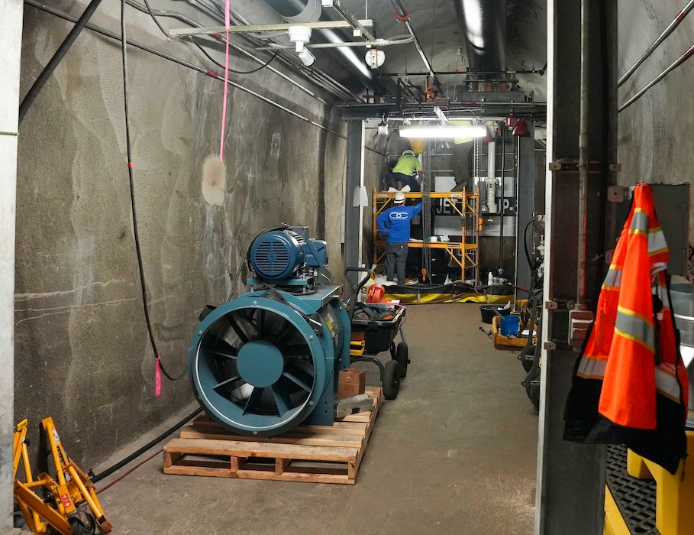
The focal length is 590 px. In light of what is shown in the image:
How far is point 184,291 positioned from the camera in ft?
14.8

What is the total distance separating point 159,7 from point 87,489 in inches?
122

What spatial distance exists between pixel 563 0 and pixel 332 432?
2733 mm

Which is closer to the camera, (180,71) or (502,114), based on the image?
(180,71)

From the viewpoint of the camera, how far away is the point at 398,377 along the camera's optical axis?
5.20m

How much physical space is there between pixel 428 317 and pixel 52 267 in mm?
6674

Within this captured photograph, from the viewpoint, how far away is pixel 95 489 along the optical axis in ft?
10.8

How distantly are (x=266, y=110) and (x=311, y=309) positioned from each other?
3.24m

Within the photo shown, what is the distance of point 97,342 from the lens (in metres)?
3.50

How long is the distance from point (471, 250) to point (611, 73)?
10.5m

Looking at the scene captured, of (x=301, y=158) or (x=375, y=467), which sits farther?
(x=301, y=158)

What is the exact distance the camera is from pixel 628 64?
4.60 meters

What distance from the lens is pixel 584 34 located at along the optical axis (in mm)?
2094

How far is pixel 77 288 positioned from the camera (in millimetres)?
3312

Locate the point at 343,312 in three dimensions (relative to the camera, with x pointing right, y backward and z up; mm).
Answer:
(-23, -4449, -338)

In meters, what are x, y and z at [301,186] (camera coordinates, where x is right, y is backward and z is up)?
(-0.59, -7.63, 1.04)

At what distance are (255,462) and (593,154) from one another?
2.70m

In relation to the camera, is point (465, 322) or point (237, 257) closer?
point (237, 257)

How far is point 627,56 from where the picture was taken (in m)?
4.57

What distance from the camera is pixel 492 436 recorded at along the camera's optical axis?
4281 mm

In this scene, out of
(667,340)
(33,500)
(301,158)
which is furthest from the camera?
(301,158)

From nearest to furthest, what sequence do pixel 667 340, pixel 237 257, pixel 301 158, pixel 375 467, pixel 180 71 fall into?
1. pixel 667 340
2. pixel 375 467
3. pixel 180 71
4. pixel 237 257
5. pixel 301 158

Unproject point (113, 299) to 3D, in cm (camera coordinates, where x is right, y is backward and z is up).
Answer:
(-144, -363, -20)
